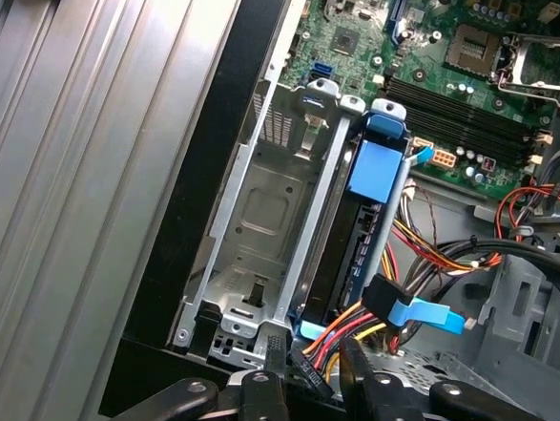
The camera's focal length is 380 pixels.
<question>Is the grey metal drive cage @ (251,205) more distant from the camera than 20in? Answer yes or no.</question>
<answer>No</answer>
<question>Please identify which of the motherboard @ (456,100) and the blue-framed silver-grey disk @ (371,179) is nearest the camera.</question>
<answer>blue-framed silver-grey disk</answer>
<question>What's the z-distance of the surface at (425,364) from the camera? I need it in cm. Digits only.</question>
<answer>30</answer>
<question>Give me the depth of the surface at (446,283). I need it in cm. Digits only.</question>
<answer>34</answer>
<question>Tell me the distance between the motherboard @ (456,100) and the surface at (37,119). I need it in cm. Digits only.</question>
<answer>37</answer>
